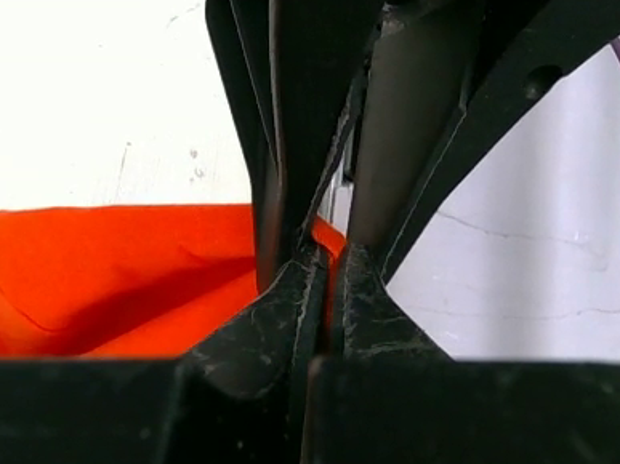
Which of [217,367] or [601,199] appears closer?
[217,367]

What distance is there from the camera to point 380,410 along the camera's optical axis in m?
0.033

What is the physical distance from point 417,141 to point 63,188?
1.161 ft

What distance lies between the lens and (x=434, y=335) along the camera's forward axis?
0.589 metres

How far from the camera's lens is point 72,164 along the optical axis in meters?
0.439

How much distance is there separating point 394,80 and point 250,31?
0.129 feet

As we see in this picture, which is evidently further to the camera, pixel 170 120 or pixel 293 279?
pixel 170 120

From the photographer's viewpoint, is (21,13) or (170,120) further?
(170,120)

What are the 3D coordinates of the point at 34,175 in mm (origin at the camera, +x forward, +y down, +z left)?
(427, -38, 181)

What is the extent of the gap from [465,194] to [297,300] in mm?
547

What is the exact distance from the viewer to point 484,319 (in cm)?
62.7

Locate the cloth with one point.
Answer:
(68, 285)

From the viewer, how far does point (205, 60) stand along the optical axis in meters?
0.493

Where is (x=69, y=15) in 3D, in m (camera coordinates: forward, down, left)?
(0.444, -0.153, 0.168)

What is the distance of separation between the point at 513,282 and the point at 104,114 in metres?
0.434

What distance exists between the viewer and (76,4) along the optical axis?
44.8cm

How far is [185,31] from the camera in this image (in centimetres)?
48.7

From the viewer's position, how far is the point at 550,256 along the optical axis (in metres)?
0.687
